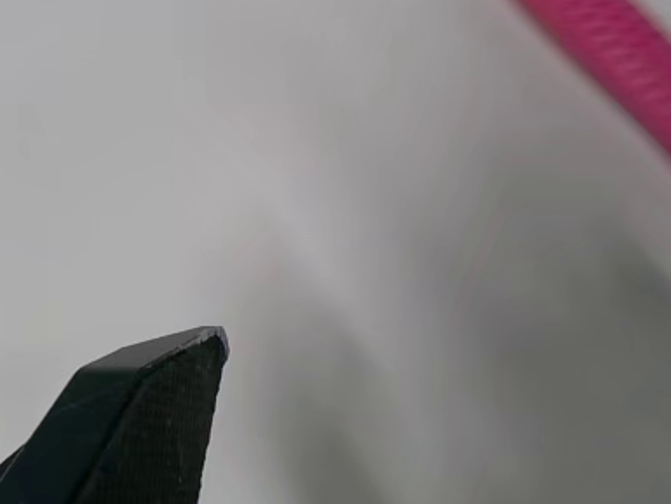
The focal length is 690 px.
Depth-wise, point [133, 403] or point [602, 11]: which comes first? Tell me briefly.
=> Point [133, 403], by the look of it.
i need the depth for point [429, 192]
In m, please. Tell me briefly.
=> Close to 0.169 meters.
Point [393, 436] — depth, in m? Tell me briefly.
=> Close to 0.147 meters.
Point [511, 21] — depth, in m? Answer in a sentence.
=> It's 0.184 meters away.
